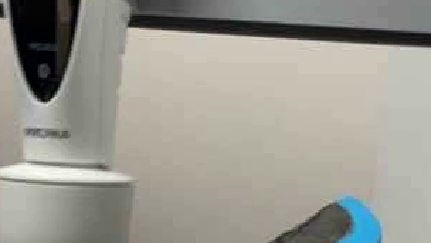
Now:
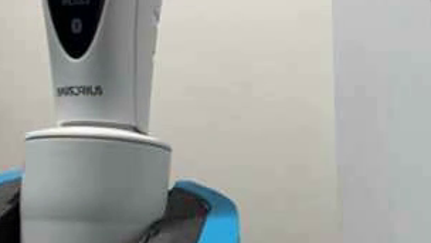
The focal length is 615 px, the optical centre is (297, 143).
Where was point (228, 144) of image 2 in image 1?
[271, 77]
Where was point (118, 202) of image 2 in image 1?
moved
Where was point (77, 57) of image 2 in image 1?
moved
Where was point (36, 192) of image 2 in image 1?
moved
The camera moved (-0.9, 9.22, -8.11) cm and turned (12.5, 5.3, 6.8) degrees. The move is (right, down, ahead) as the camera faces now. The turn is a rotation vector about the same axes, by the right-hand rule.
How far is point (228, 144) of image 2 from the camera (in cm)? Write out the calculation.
In image 1: (271, 77)
Lens distortion: small
Corrected for the turn = (271, 77) rotated by (-12.5, -5.3, -6.8) degrees = (214, 219)
Shift in y = 219 - 144 = 75 px
Pixels from centre = 219 - 143 = 76 px
Depth = (focal length * move down - pixels from centre * move ahead) / shift = (615 * 9.22 - 76 * (-8.11)) / 75 = (5670.3 - (-616.36)) / 75 = 6286.66 / 75 = 83.8 cm
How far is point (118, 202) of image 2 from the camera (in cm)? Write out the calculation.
In image 1: it moved, so can't triangulate
Depth by eye: about 10.8 cm
